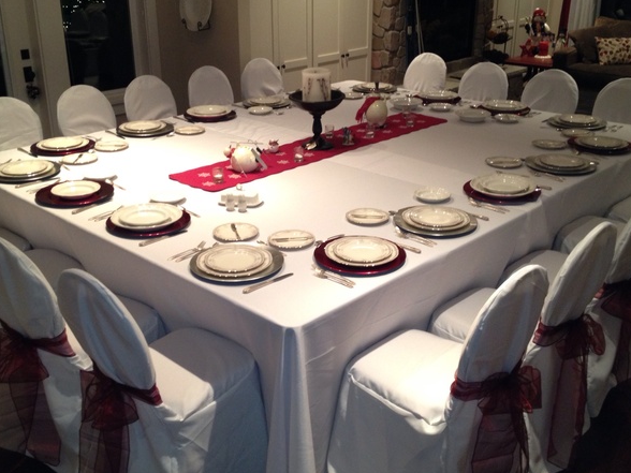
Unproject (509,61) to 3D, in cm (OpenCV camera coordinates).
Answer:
(183, -165, 658)

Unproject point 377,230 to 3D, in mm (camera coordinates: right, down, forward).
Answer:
(196, -21, 2223)

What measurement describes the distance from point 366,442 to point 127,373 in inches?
26.6

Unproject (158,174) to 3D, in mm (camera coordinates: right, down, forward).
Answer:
(-627, -248, 2766)

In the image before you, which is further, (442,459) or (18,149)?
(18,149)

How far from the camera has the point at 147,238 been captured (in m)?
2.17

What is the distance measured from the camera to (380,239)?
2071 mm

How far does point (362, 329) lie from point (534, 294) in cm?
47

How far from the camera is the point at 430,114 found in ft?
11.9

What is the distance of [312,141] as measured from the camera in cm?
303

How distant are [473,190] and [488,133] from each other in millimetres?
884

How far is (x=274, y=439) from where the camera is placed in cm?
180

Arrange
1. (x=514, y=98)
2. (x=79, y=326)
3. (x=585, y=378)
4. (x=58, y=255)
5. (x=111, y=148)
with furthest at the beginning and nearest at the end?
(x=514, y=98) → (x=111, y=148) → (x=58, y=255) → (x=585, y=378) → (x=79, y=326)

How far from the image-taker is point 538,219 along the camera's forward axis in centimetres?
247

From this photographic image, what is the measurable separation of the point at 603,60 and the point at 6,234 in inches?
230

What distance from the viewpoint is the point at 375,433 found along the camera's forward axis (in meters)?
1.89

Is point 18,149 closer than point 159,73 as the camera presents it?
Yes

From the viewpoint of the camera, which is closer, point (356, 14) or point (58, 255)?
point (58, 255)

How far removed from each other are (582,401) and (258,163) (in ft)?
4.70

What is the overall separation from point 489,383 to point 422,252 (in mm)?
457

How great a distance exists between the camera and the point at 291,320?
171 cm

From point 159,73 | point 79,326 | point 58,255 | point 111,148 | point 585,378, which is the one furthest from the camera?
point 159,73

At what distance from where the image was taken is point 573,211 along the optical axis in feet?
8.95
